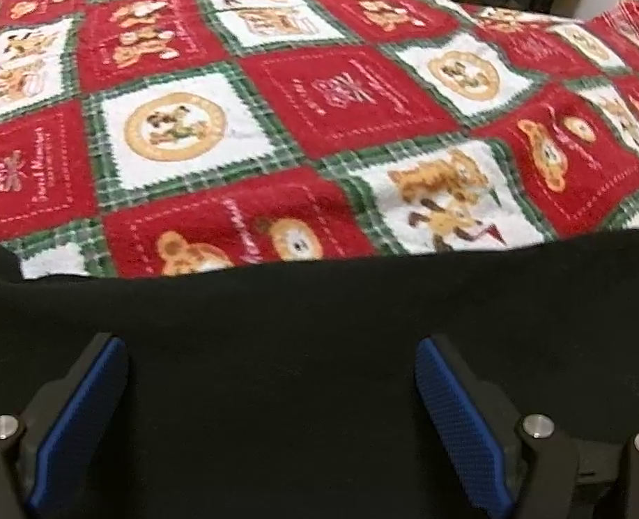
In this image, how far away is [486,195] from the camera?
19.0cm

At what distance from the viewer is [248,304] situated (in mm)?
131

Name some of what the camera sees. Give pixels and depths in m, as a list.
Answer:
- bed (212, 85): 0.220 m
- black pants (281, 308): 0.132 m

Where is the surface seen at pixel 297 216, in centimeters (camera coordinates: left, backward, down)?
(0.9, -17.0, -1.7)

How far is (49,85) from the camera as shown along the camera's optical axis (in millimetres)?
215

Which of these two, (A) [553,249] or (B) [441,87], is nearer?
(A) [553,249]

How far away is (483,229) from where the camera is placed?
0.181 metres

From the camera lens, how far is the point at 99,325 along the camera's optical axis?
0.118 metres

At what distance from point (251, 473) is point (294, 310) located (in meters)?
0.052

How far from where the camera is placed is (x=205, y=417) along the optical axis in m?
0.114

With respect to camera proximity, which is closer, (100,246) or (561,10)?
(100,246)

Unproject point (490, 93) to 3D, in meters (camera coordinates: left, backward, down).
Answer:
(-0.115, -0.248, -0.105)

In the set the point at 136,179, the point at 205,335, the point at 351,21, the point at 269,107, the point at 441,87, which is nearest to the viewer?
the point at 205,335

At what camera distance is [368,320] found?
13.4cm

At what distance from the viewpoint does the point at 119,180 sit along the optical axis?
0.177 m

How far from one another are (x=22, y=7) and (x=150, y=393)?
15.76 inches

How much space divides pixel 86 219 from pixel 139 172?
34mm

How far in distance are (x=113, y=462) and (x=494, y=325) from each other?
129mm
